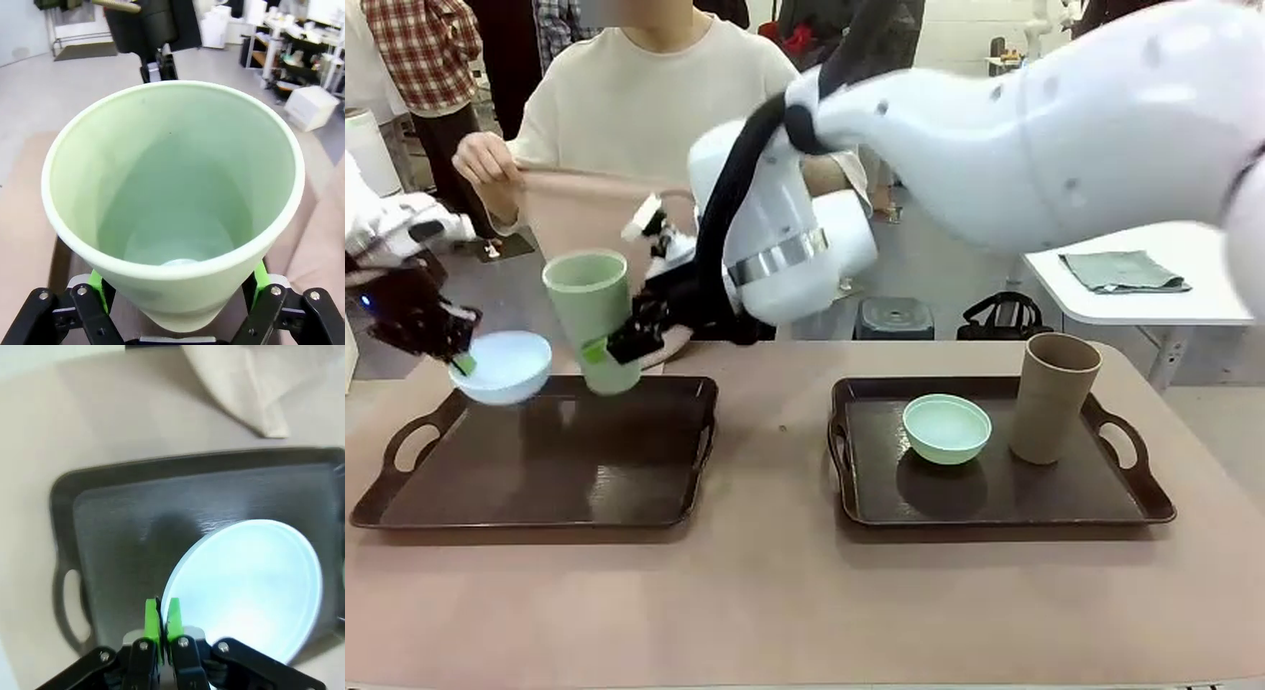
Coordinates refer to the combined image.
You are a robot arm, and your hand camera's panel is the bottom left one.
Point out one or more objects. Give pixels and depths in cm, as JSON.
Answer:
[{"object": "bare tray", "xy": [129, 532], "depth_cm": 27.1}]

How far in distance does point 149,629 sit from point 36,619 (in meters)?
0.202

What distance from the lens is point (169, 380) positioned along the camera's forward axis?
0.278m

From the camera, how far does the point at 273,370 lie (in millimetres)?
305

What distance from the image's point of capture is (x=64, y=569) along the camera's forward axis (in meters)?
0.254

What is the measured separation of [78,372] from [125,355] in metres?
0.060

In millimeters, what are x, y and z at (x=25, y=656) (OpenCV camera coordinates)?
(-170, 164, 242)

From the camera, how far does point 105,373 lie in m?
0.258

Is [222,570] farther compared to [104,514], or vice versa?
[104,514]

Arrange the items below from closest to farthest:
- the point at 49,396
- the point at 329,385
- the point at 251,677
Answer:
the point at 251,677
the point at 49,396
the point at 329,385

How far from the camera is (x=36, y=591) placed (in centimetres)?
24.7

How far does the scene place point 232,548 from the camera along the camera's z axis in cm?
16.0

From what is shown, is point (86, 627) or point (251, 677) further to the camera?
point (86, 627)

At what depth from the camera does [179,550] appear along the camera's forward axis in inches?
11.07

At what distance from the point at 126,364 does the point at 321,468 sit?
293mm

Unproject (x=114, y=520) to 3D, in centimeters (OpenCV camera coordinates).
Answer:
(-6.0, 0.3, 26.7)

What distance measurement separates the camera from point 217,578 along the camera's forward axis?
162mm

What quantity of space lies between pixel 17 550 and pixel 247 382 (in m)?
0.340
